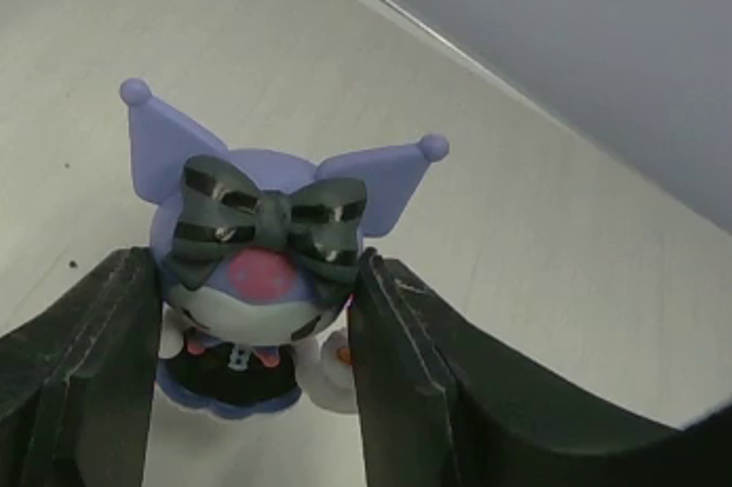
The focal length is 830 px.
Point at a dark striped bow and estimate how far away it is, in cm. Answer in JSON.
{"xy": [309, 224], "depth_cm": 12.6}
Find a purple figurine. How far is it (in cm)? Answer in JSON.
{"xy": [260, 232], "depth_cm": 12.5}
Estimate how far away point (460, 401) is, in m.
0.079
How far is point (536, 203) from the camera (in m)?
0.275
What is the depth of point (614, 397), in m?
0.231
